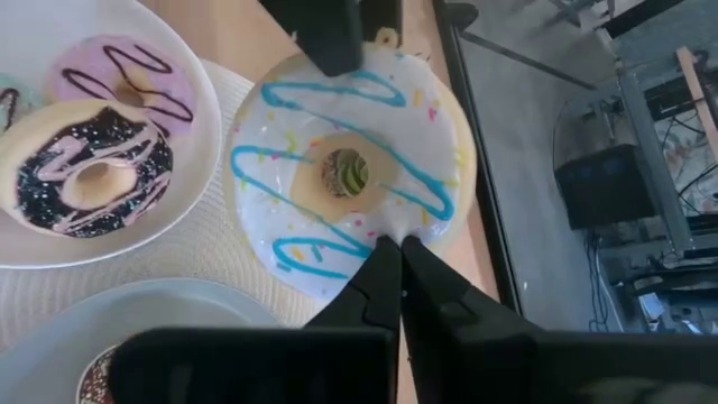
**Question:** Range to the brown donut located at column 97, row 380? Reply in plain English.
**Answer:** The distance between the lens and the brown donut located at column 97, row 380 is 3.6 centimetres.

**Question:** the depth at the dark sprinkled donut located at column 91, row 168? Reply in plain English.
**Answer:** The dark sprinkled donut located at column 91, row 168 is at a depth of 19.8 centimetres.

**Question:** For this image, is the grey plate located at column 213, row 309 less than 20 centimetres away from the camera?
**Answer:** No.

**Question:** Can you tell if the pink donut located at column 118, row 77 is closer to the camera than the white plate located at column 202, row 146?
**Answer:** Yes.

